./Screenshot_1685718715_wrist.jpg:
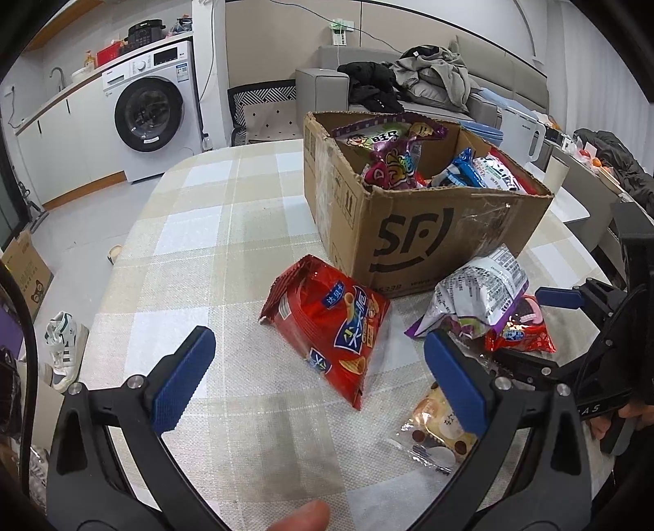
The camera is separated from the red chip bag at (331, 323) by 17 cm.
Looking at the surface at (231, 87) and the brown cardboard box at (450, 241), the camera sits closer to the brown cardboard box at (450, 241).
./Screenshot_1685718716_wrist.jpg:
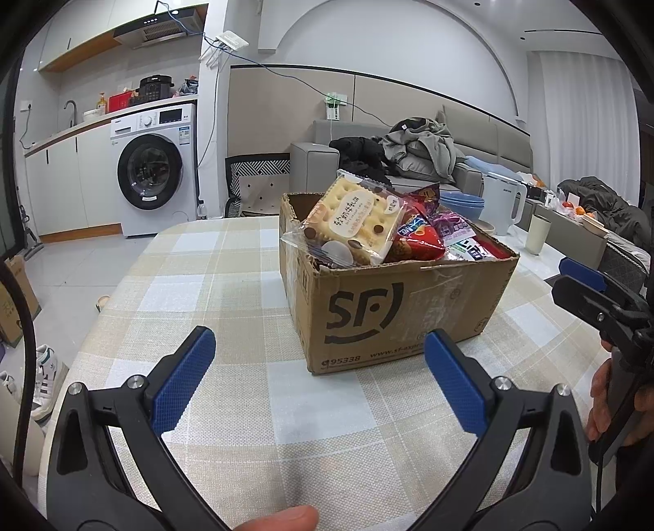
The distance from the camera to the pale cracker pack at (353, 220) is 22 cm.
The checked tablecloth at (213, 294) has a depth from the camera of 36 cm.
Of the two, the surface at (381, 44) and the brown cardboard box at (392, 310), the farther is the surface at (381, 44).
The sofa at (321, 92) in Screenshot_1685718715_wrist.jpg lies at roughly 151 cm from the camera.
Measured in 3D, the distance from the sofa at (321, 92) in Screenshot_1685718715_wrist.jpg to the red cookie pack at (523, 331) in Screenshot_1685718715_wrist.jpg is 184 cm.
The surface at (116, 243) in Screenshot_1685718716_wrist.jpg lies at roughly 190 cm from the camera.
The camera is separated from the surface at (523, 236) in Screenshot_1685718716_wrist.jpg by 106 cm.
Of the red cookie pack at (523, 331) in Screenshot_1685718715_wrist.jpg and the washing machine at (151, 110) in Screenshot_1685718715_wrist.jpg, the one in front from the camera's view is the red cookie pack.
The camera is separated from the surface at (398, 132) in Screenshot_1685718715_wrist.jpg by 22 cm.
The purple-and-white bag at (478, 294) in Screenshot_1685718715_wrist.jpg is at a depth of 17 cm.
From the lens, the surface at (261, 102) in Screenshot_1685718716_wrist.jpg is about 225 cm away.
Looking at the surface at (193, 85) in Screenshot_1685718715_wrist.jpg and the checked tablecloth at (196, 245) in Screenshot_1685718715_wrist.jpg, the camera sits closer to the checked tablecloth at (196, 245) in Screenshot_1685718715_wrist.jpg.
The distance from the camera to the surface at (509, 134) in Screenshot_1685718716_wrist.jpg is 268 cm.
